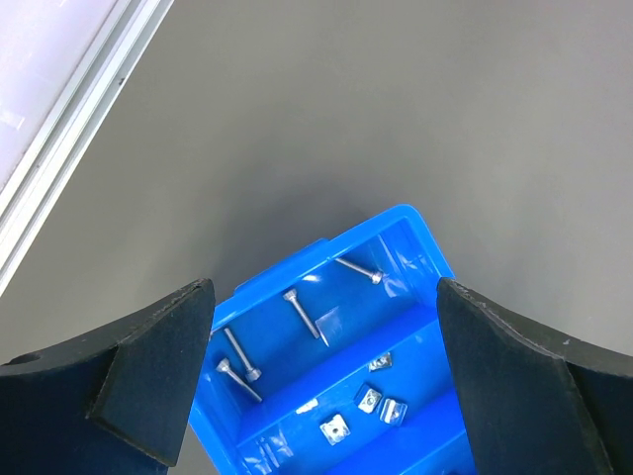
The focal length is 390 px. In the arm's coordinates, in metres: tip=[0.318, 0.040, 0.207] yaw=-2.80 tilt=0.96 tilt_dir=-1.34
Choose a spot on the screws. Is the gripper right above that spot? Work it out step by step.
Screws: pixel (301, 312)
Where the gripper would land: (299, 280)
Gap right in the image ≈ 0.007 m
Gap up in the image ≈ -0.028 m
Image right, in the arm's axes = (cos(yaw), sin(yaw)) = (cos(-2.80), sin(-2.80)) = (-0.942, -0.335)
Image up, in the arm's axes = (-sin(yaw), cos(yaw)) = (0.335, -0.942)
Move = gap right · image right + gap up · image up = 0.007 · (-0.942, -0.335) + (-0.028) · (0.335, -0.942) = (-0.016, 0.024) m
New position = tip + move = (0.318, 0.040) + (-0.016, 0.024) = (0.302, 0.064) m
Distance to move = √((-0.016)² + 0.024²) = 0.029 m
Lined up (within 0.02 m)? 0.029 ≥ 0.02, so no
